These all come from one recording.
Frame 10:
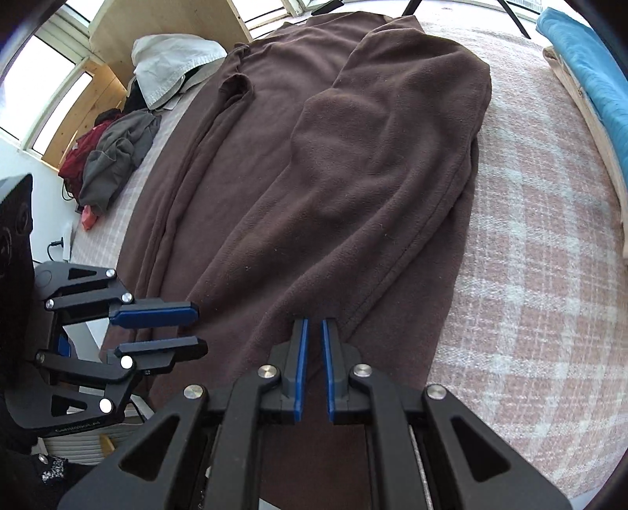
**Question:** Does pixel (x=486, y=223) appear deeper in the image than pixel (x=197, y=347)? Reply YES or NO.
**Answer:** NO

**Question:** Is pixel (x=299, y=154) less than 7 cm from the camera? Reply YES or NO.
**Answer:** NO

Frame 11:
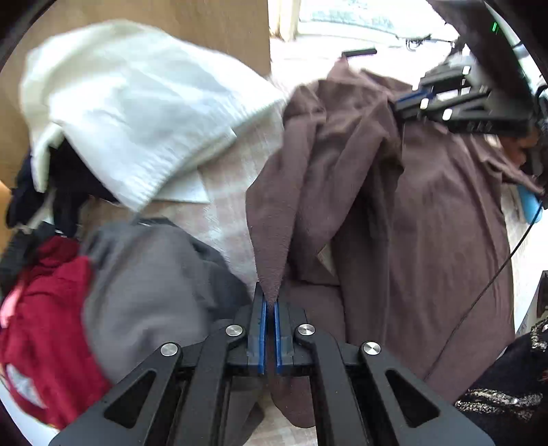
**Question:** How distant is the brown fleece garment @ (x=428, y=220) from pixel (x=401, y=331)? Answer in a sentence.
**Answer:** I get 12.5 cm.

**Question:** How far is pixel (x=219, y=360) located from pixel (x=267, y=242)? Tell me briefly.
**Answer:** About 7.3 cm apart.

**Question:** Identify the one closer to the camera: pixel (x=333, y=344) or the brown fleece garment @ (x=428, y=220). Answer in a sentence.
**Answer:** The closer one is pixel (x=333, y=344).

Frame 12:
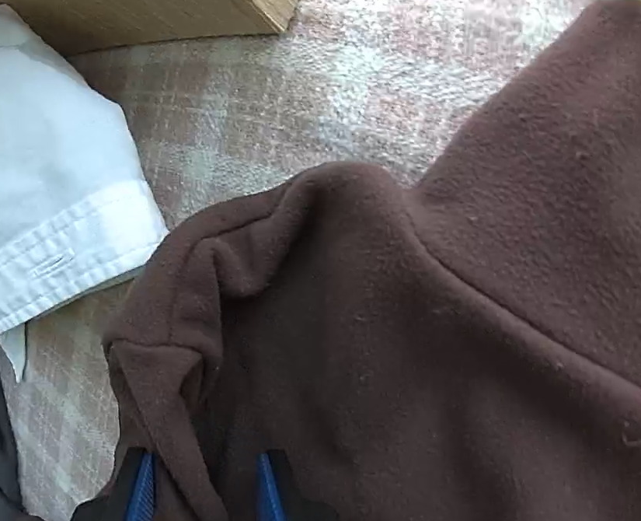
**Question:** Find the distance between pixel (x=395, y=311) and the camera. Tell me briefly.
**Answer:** Depth: 10.0 cm.

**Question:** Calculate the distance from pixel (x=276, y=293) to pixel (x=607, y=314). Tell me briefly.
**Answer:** roughly 7.6 cm

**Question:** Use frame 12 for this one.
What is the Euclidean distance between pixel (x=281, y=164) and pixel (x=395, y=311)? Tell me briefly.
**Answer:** Estimated: 5.0 cm.

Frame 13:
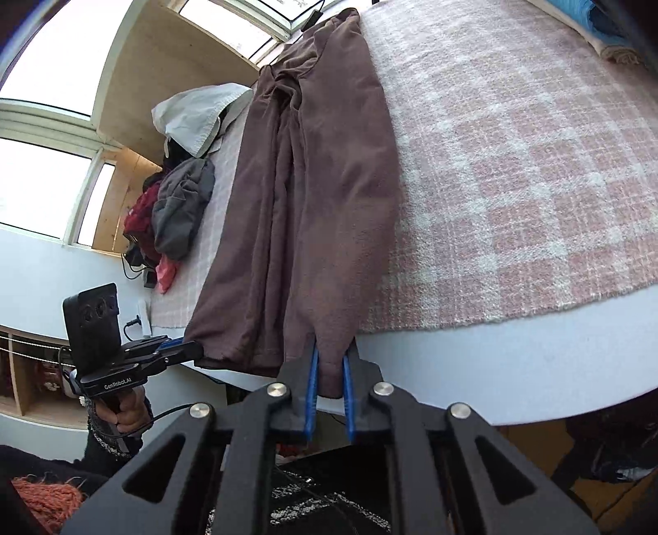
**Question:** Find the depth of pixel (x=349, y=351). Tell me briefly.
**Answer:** About 11.0 cm.

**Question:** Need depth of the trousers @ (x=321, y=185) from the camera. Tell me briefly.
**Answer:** Roughly 19.1 cm.

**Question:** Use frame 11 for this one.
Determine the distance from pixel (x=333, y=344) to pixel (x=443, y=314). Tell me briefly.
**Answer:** Around 19.8 cm.

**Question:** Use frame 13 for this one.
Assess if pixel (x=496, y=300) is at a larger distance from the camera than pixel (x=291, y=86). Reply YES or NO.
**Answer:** NO

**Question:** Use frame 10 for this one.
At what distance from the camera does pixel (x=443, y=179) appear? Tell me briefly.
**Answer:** Roughly 10.9 cm from the viewpoint.

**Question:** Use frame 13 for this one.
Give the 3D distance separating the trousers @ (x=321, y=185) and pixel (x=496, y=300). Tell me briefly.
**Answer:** 14.9 cm or so.

